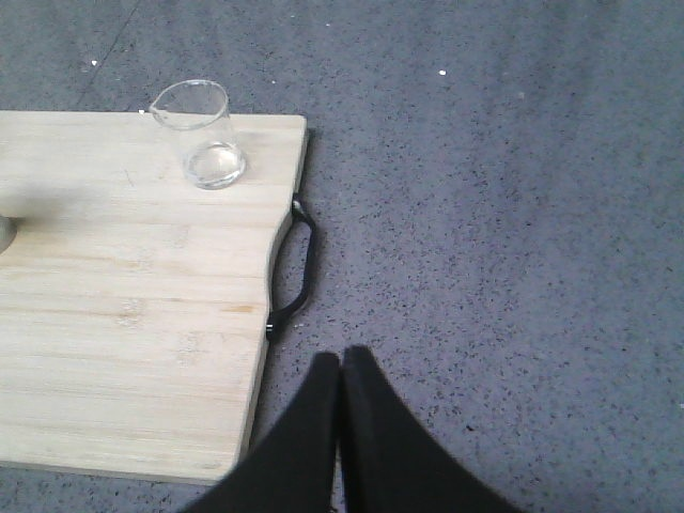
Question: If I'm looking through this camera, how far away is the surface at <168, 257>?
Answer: 13.4 inches

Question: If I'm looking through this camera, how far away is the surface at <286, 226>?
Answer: 14.3 inches

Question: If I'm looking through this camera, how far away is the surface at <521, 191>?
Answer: 15.0 inches

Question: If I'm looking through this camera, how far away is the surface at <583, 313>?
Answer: 12.5 inches

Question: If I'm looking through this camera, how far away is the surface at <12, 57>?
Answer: 20.6 inches

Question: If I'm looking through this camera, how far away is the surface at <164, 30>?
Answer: 21.2 inches

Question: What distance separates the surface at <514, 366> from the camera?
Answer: 11.8 inches

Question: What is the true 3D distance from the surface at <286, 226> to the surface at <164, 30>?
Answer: 12.1 inches

